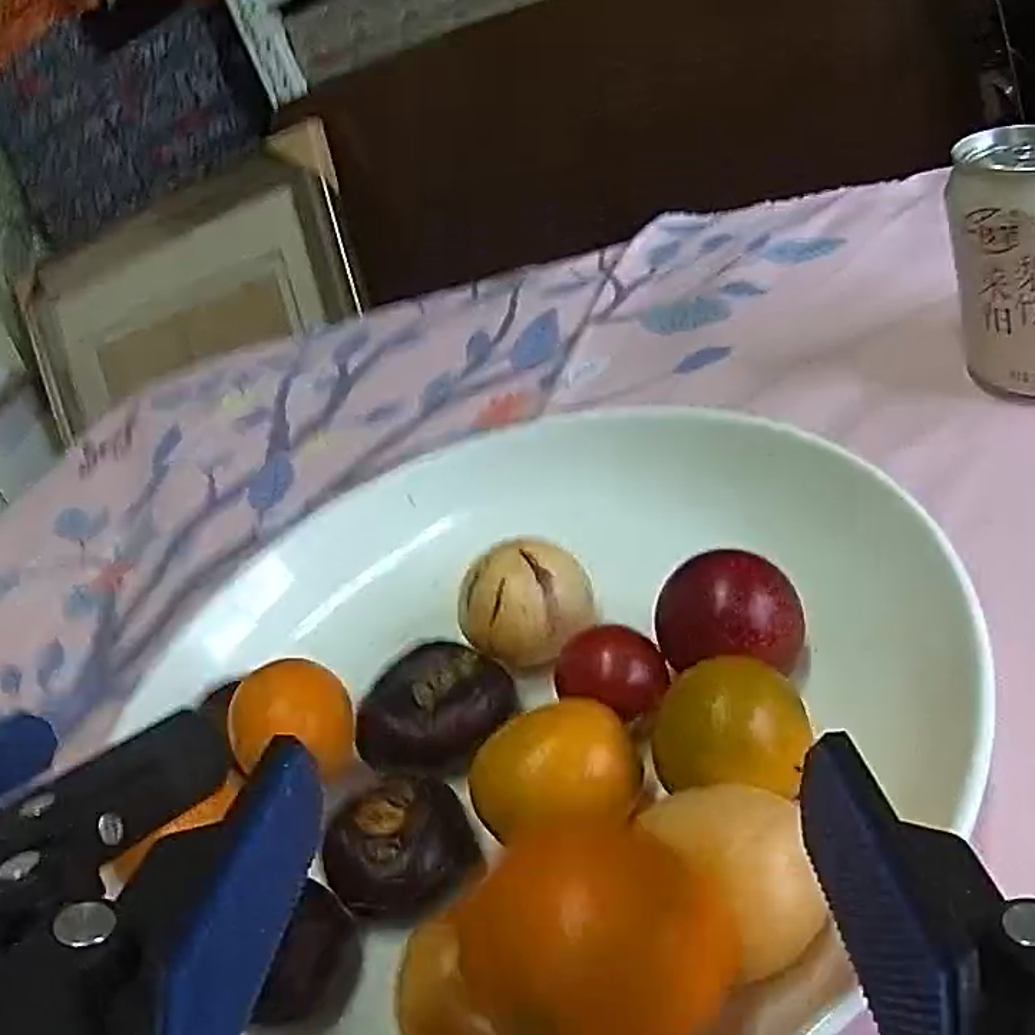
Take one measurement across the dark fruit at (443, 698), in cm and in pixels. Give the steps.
True size ≈ 4.3 cm
Endpoints: (376, 767), (484, 656)
Size in the image = √((484 − 376)² + (767 − 656)²) = 155 px
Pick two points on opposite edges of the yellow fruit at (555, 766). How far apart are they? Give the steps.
True size ≈ 4.0 cm
Endpoints: (469, 783), (637, 751)
Size in the image = √((637 − 469)² + (783 − 751)²) = 171 px
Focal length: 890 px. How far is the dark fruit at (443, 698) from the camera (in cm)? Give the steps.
Distance = focal length × true size ÷ size in the image = 890 × 4.3 ÷ 155 = 24.7 cm
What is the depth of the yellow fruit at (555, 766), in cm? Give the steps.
Distance = focal length × true size ÷ size in the image = 890 × 4.0 ÷ 171 = 20.8 cm
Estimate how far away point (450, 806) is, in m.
0.209
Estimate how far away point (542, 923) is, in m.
0.135
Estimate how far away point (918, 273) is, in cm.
38.6
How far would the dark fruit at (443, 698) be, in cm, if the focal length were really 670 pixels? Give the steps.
Distance = focal length × true size ÷ size in the image = 670 × 4.3 ÷ 155 = 18.6 cm
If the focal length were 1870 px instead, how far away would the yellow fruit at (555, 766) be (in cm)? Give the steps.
Distance = focal length × true size ÷ size in the image = 1870 × 4.0 ÷ 171 = 43.7 cm
